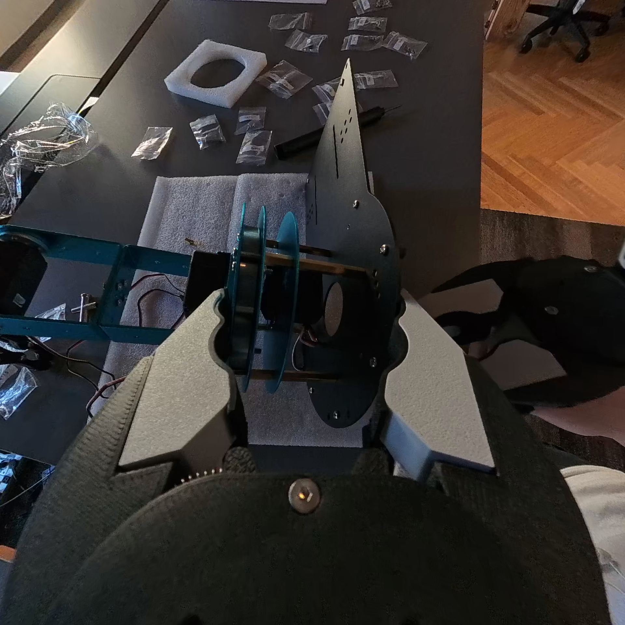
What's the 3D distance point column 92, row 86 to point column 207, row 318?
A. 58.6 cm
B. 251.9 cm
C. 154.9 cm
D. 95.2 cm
A.

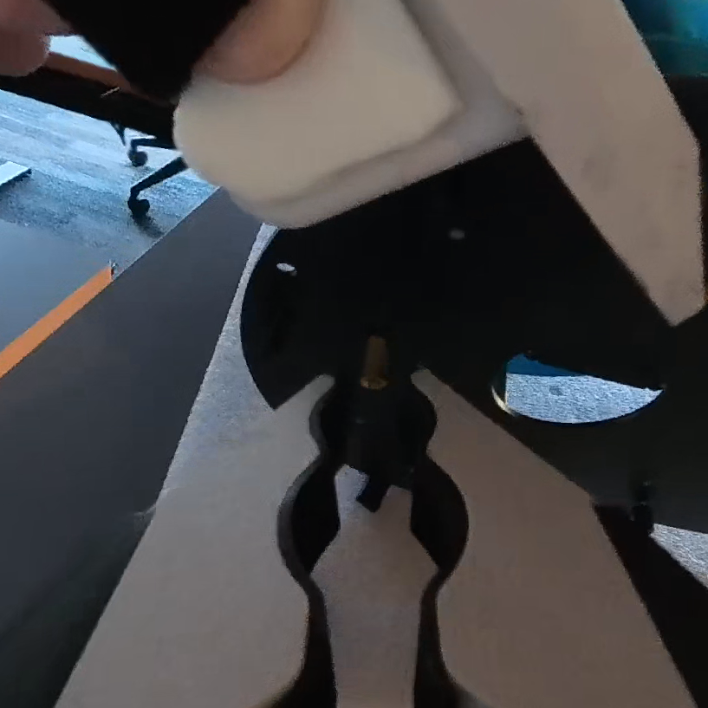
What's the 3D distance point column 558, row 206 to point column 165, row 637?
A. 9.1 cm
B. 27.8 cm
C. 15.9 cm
A.

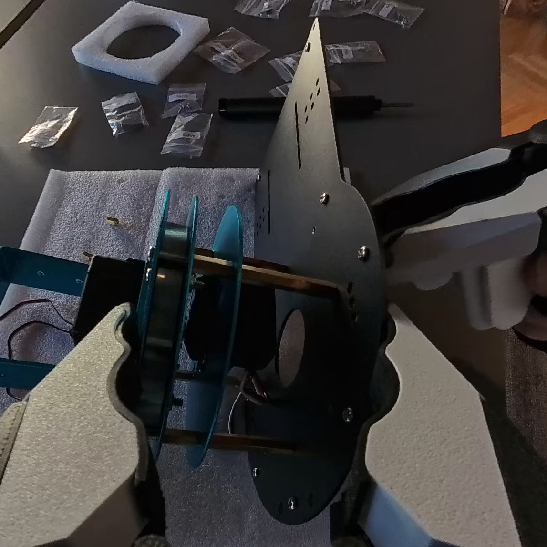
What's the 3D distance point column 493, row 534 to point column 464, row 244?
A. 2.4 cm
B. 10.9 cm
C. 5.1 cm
B.

